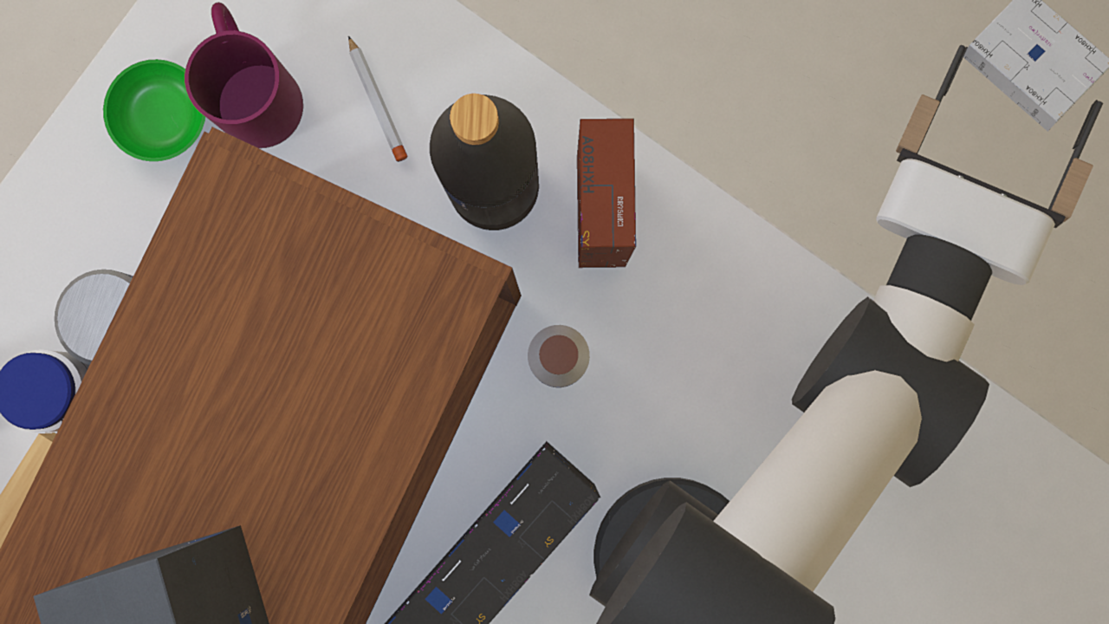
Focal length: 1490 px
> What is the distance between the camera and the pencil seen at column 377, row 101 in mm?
1235
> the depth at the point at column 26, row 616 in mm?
958
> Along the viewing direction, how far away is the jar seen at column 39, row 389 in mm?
1107
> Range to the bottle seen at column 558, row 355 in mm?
1131
